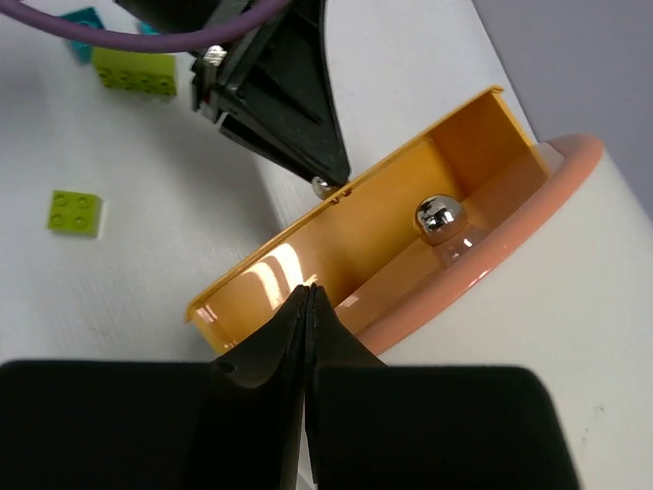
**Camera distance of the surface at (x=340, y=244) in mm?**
276 millimetres.

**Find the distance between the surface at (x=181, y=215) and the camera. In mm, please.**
351 millimetres.

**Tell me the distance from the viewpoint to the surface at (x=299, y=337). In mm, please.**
97 millimetres.

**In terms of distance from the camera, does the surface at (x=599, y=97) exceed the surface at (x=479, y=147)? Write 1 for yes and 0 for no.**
1

